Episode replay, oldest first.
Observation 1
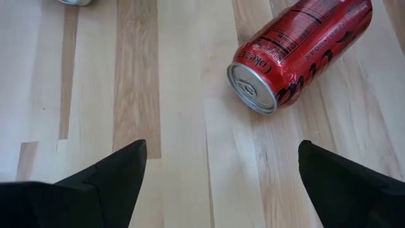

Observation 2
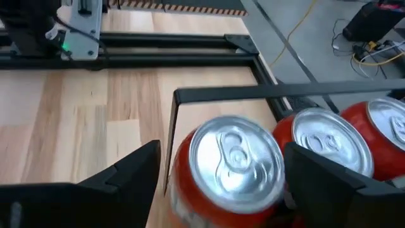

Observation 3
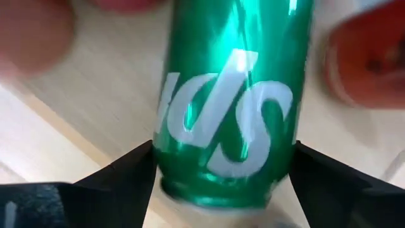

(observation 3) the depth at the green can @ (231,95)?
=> Roughly 7.1 cm.
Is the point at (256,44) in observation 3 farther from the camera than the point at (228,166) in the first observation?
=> Nope.
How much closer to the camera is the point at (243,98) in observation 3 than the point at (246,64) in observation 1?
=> 8.2 cm.
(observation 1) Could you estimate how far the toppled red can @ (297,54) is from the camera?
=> Roughly 14.7 cm.
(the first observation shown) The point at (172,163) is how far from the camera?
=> Roughly 18.7 cm.
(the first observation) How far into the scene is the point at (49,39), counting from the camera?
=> Roughly 22.2 cm.
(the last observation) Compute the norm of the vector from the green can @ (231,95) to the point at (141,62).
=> Roughly 11.0 cm.
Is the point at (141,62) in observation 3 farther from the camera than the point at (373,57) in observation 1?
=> Nope.
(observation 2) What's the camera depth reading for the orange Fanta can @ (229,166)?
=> Roughly 10.5 cm.
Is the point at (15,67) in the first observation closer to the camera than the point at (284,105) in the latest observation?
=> Nope.
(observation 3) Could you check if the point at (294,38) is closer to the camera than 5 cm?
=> Nope.
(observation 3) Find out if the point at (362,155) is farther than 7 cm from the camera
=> Yep.
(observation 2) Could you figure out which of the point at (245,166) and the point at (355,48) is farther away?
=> The point at (355,48).
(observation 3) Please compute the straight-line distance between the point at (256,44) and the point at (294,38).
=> Roughly 1.5 cm.
